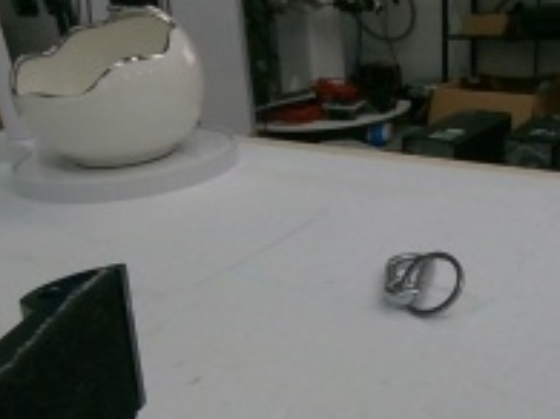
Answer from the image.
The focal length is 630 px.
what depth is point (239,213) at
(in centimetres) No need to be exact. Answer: 39 centimetres
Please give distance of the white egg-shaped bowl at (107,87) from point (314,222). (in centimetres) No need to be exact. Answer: 17 centimetres
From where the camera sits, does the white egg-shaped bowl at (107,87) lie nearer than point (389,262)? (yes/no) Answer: no
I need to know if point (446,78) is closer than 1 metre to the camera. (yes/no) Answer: no
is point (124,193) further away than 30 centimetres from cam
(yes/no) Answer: yes
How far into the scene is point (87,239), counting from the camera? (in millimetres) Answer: 379 millimetres
